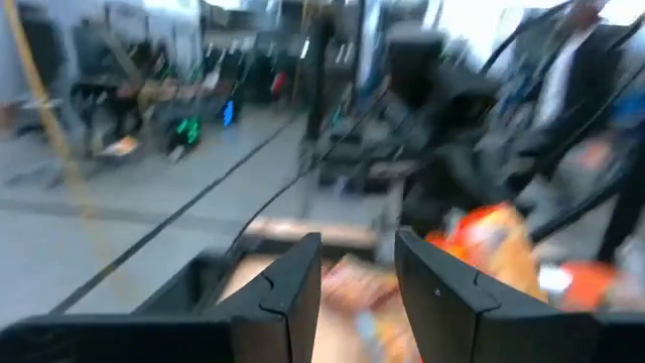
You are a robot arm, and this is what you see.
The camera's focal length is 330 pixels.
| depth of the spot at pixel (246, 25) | 210 in. |
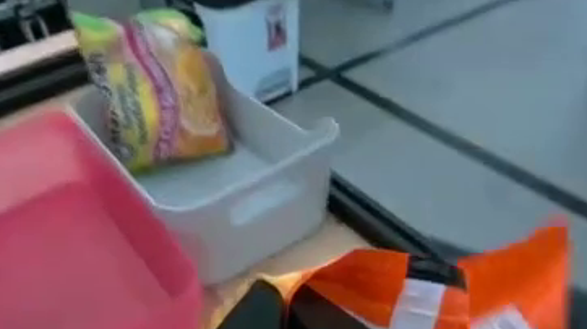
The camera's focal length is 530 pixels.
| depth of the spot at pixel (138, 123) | 17 in. |
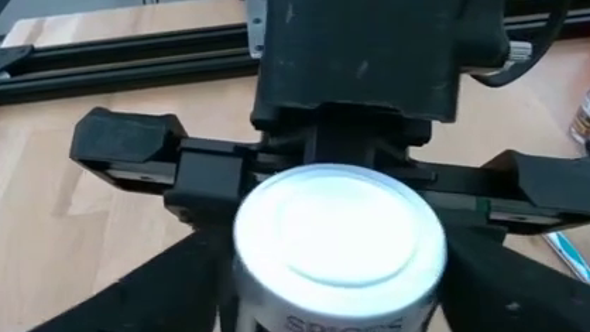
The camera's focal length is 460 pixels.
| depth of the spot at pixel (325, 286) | 3 in. |
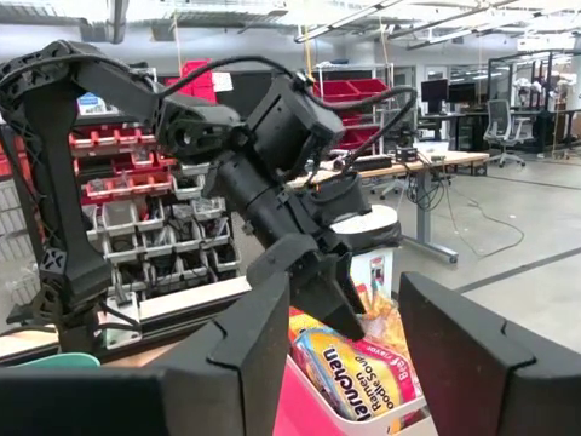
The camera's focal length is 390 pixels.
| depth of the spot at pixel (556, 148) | 217 in. |
